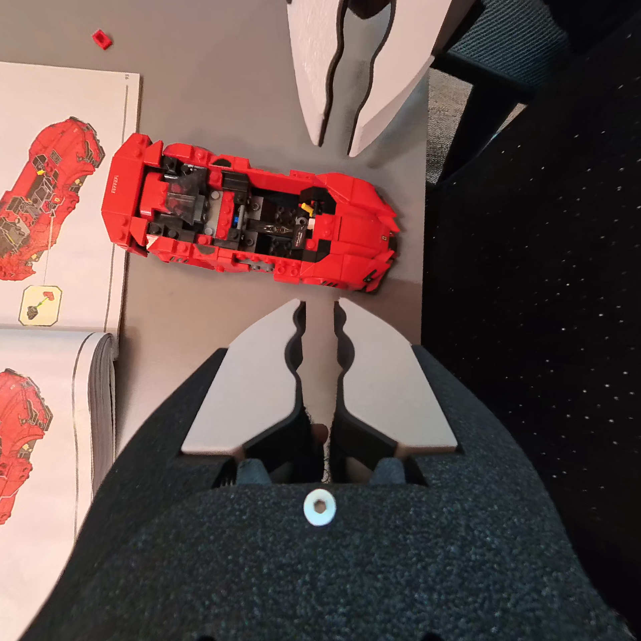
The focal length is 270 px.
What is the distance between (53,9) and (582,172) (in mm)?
356

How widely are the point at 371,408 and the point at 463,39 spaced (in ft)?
1.117

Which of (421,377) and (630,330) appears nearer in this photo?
(421,377)

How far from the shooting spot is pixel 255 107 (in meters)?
0.190

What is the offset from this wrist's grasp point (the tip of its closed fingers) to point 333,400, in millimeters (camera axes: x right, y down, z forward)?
(9, 61, 34)

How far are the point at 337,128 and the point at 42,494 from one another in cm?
29.5

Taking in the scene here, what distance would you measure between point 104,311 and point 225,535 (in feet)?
0.587

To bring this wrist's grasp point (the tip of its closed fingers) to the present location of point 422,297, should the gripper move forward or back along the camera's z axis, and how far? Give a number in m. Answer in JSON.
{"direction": "forward", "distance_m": 0.048}

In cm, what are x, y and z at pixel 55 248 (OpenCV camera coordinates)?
(-17.0, -4.6, 17.3)

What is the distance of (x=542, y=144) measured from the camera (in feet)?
0.570

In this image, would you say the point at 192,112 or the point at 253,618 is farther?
the point at 192,112

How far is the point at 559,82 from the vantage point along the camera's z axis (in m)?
0.176

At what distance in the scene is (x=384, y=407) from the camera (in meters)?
0.073

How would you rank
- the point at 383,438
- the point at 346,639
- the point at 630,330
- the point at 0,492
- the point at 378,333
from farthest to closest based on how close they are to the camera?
the point at 0,492 > the point at 630,330 > the point at 378,333 > the point at 383,438 > the point at 346,639

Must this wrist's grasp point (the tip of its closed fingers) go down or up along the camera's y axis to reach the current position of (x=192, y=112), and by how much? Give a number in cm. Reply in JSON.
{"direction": "up", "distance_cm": 13.5}

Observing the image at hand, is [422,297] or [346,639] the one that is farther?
[422,297]

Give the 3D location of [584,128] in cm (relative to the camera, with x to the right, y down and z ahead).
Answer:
(15.2, -11.0, 15.5)

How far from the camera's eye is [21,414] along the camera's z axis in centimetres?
14.7

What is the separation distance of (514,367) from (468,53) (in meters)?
0.279

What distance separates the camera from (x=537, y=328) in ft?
0.526

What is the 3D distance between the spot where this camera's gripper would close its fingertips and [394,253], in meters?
0.071

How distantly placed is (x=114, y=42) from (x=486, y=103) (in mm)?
347

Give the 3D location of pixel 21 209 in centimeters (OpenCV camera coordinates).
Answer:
(-19.3, -7.1, 17.3)

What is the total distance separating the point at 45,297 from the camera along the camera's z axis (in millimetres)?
169

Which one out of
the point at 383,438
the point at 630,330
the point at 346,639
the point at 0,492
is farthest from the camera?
the point at 0,492

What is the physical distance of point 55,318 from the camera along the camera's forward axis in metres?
0.169

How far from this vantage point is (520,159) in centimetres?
18.3
